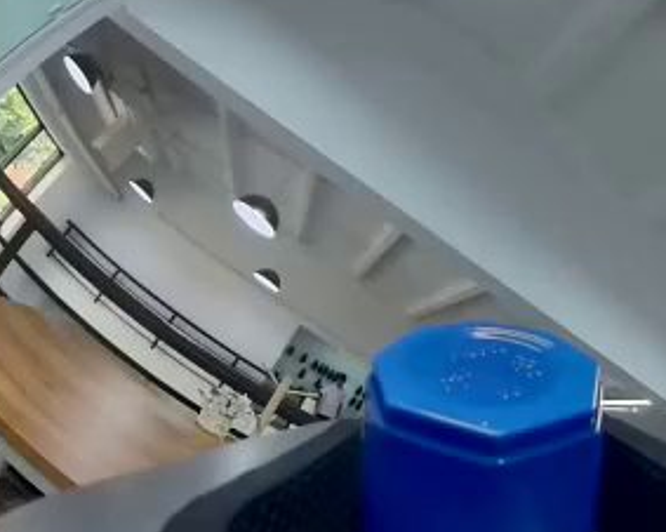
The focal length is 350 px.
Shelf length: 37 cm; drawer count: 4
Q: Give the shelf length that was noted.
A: 37 cm
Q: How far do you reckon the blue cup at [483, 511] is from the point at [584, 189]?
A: Roughly 3.02 m
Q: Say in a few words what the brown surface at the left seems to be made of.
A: Wood
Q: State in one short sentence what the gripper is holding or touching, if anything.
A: It seems to be holding or touching a blue object with an octagonal end.
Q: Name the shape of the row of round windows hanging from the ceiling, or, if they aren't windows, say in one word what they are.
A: Lamps
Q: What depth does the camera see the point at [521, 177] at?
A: Roughly 2.22 m
